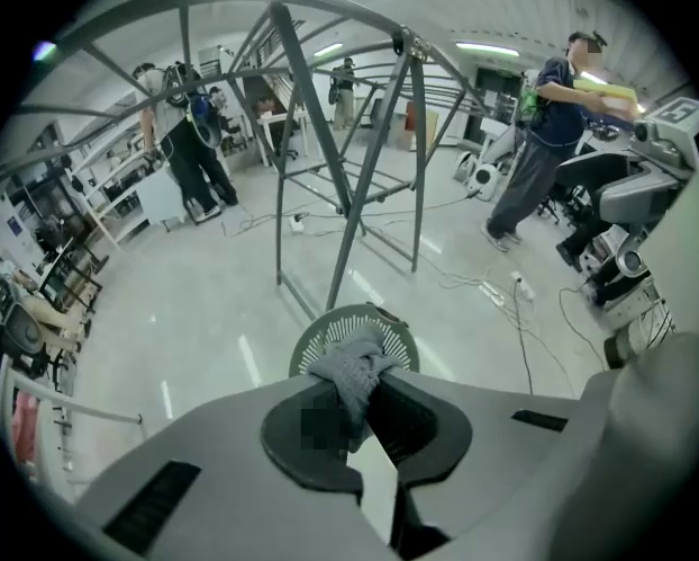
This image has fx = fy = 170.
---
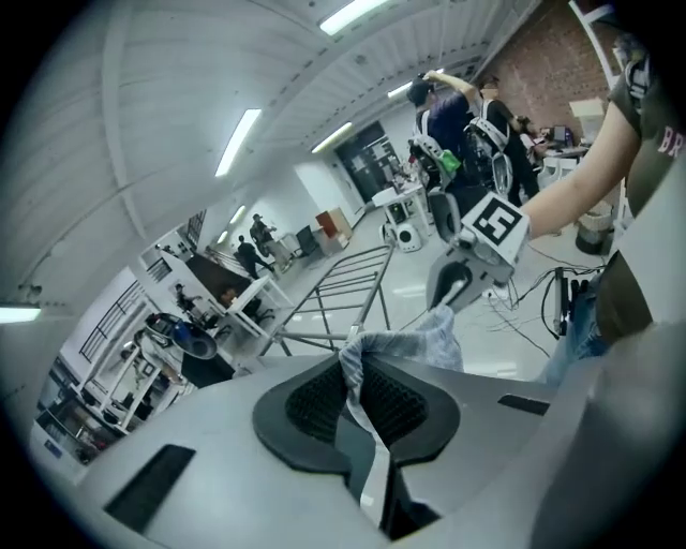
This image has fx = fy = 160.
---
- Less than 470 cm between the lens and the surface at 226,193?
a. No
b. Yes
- b. Yes
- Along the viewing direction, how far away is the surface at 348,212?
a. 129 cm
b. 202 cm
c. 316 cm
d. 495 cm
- d. 495 cm
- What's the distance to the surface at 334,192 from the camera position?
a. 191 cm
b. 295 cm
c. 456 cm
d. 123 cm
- c. 456 cm
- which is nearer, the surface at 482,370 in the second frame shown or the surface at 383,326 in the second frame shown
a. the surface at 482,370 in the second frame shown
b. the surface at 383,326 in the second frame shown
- a. the surface at 482,370 in the second frame shown
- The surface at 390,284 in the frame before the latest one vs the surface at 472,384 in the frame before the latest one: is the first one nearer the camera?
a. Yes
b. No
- b. No
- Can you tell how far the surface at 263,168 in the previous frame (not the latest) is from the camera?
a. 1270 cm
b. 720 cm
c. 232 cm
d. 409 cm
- c. 232 cm
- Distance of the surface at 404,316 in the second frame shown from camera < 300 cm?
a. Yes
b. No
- a. Yes
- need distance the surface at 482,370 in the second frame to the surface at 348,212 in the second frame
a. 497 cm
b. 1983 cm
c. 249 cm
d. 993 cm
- a. 497 cm
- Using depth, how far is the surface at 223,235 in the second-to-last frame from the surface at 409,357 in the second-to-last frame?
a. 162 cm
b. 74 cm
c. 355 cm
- a. 162 cm
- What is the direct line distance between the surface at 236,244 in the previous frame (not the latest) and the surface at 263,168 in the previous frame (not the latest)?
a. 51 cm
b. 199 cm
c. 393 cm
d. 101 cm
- b. 199 cm
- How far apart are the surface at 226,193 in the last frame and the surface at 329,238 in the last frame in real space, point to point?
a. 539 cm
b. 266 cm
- b. 266 cm
